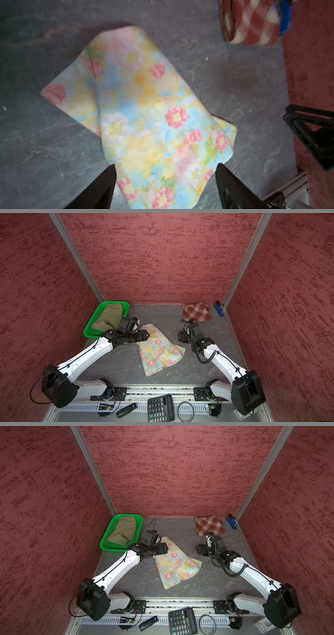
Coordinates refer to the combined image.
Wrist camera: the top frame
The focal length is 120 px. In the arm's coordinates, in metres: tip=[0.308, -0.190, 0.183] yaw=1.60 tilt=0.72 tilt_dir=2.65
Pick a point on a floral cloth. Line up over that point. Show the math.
Floral cloth: pixel (144, 108)
Going straight down, the gripper lands at: (135, 144)
Gap right in the image ≈ 0.015 m
Gap up in the image ≈ 0.061 m
Image right, in the arm's axes = (cos(yaw), sin(yaw)) = (cos(1.60), sin(1.60)) = (-0.029, 1.000)
Image up, in the arm's axes = (-sin(yaw), cos(yaw)) = (-1.000, -0.029)
Move = gap right * image right + gap up * image up = 0.015 * (-0.029, 1.000) + 0.061 * (-1.000, -0.029) = (-0.061, 0.013) m
Target = tip + move = (0.308, -0.190) + (-0.061, 0.013) = (0.247, -0.177) m
Length of the move = sqrt((-0.061)^2 + 0.013^2) = 0.062 m
Lined up already (within 0.02 m)? 0.062 >= 0.02, so no
